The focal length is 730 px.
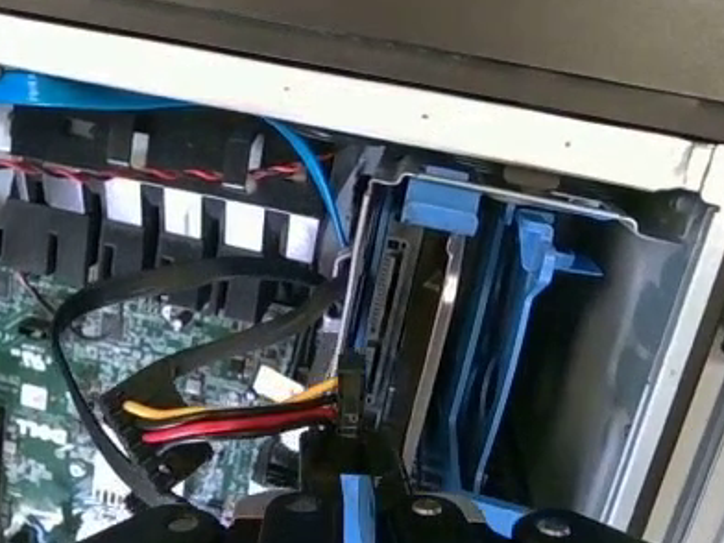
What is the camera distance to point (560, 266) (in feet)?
0.645

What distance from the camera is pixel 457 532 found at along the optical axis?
94 millimetres

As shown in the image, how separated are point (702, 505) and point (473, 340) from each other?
0.686ft

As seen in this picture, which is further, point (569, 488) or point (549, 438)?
point (549, 438)

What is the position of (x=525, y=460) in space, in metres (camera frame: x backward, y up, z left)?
(-0.241, -0.061, -0.052)

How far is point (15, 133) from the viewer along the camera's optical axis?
22.3 cm

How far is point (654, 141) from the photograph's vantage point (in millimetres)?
144

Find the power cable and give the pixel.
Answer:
(229, 427)

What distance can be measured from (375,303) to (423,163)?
36mm

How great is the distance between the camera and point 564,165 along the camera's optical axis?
146 mm

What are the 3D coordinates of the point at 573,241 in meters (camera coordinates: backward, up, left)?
(-0.204, 0.008, -0.057)

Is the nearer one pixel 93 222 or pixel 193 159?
pixel 193 159

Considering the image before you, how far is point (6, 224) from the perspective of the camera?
9.47 inches

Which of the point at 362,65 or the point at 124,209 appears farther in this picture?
the point at 124,209

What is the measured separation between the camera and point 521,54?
0.140 meters

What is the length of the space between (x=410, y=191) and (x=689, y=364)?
6.9 cm

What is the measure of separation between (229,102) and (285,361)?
0.463 ft

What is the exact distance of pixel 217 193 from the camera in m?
0.222
